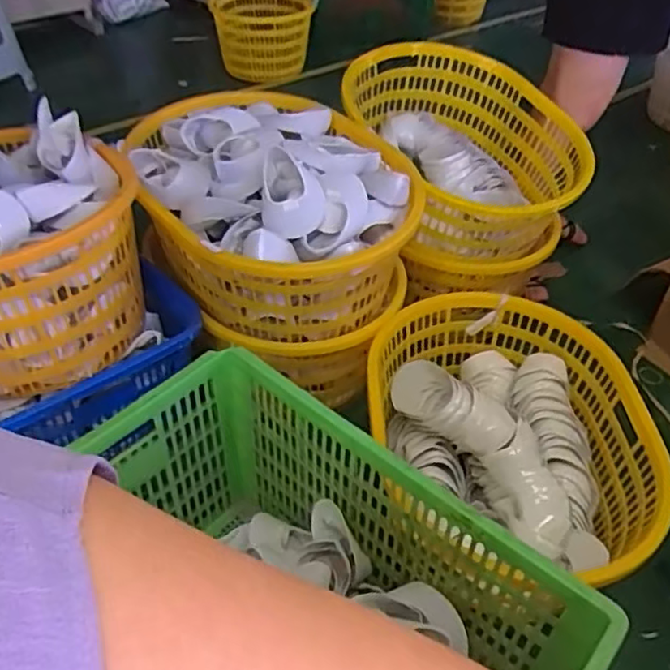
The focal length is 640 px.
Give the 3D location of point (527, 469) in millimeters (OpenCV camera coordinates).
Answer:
(331, 230, 1102)

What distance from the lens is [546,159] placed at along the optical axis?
5.134 ft

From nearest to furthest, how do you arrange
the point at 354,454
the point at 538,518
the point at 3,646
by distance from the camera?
the point at 3,646, the point at 354,454, the point at 538,518

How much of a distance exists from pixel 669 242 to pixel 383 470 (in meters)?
1.69

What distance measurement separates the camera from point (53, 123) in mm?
1203

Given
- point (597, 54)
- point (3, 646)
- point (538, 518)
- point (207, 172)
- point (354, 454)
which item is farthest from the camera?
point (597, 54)

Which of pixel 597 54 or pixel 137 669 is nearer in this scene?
pixel 137 669

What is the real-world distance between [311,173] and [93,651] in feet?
3.36

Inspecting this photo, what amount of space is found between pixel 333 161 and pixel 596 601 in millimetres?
833

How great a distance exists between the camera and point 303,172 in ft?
3.58

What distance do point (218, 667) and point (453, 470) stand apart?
1.11 metres

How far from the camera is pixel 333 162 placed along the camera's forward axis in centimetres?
119.3

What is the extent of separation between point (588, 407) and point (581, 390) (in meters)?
0.04

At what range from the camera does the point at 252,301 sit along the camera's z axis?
3.774ft

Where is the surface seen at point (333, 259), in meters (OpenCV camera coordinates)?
(-0.002, -0.120, 1.026)

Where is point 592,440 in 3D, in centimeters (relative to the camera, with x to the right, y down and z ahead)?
(48.6, 20.0, 121.1)

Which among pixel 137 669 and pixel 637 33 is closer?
pixel 137 669

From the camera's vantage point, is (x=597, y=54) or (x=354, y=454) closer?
(x=354, y=454)

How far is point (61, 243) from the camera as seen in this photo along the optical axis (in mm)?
948

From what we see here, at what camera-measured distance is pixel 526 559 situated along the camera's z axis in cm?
78.5

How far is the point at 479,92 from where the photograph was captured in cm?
164.0

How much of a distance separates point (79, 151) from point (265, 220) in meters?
0.40

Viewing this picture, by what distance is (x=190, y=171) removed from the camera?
1226 millimetres
